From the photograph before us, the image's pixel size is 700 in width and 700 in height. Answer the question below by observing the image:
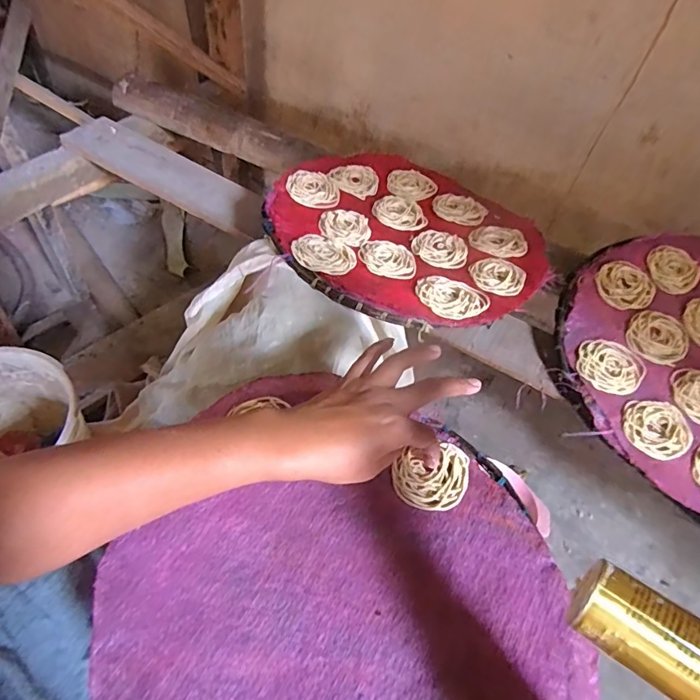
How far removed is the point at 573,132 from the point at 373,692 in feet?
2.80

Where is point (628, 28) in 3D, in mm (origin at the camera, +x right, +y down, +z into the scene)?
(392, -455, 705)

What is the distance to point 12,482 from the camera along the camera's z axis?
0.28 metres

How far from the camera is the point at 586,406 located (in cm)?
52.8

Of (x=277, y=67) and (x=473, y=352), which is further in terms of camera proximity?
(x=277, y=67)

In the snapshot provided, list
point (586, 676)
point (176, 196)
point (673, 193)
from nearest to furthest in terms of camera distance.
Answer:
point (586, 676) → point (176, 196) → point (673, 193)

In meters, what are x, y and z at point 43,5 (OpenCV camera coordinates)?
(-0.855, -0.956, 1.327)

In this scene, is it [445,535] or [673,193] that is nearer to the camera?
[445,535]

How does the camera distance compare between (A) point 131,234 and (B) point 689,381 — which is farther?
(A) point 131,234

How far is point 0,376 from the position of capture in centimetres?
63.2

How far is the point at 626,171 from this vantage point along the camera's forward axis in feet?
2.65

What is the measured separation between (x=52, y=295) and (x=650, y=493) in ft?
4.11

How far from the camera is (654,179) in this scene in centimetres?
78.9

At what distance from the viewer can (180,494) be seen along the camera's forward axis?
1.001 feet

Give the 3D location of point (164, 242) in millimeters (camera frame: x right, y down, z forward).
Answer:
(-468, -268, 1188)

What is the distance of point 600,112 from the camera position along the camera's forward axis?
2.561 feet

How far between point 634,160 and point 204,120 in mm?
711

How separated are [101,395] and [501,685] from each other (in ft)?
2.47

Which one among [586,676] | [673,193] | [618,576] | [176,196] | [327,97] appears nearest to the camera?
[618,576]

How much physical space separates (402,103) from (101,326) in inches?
30.42

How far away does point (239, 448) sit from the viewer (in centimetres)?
31.5

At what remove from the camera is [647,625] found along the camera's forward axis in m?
0.19

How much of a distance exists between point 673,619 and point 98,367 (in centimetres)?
89.6
